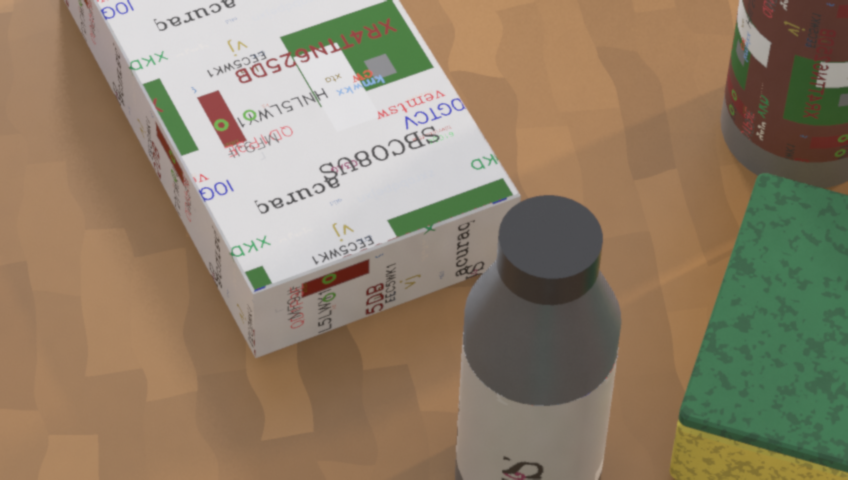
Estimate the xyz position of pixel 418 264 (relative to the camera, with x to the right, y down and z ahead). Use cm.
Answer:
(-0.2, 0.8, 96.7)

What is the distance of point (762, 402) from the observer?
36.06 inches

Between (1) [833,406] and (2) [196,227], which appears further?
(2) [196,227]

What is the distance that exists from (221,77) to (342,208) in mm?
69

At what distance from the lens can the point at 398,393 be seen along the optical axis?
96.0cm

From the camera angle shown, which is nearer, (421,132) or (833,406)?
(833,406)

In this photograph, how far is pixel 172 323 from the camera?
975mm

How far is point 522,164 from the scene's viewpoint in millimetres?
1019

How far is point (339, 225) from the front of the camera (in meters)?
0.954

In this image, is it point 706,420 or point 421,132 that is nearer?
point 706,420

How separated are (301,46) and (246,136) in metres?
0.043

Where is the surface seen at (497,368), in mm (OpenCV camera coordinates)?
(22, 38, 858)

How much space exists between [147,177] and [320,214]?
0.275ft

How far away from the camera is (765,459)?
916 mm

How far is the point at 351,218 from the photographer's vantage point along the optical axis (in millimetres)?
956

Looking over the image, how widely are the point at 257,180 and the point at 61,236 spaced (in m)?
0.077

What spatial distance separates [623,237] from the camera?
1.001 meters

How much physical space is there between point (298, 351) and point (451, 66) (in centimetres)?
13.5

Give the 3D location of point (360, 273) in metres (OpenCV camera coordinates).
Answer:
(-0.021, 0.011, 0.956)

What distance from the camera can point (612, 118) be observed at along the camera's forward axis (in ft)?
3.387

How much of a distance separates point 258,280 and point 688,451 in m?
0.148
